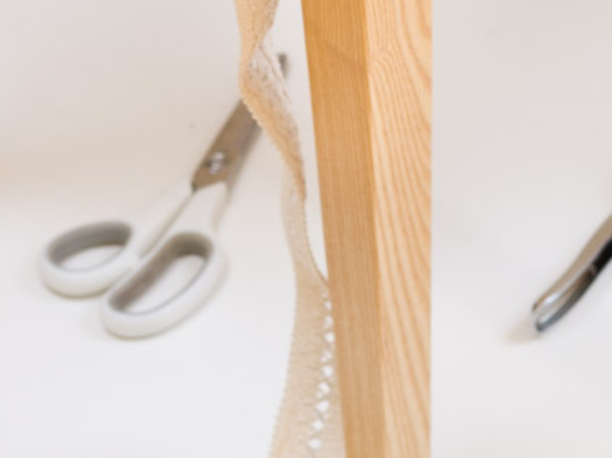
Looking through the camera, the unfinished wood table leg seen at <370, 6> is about 4.0 ft away.
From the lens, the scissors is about 4.9 ft away.
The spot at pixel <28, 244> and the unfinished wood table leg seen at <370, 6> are 1.2 ft apart.
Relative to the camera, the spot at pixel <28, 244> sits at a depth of 5.0 ft.
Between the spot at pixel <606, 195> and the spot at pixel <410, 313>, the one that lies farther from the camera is the spot at pixel <606, 195>.
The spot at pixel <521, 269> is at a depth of 4.9 ft.
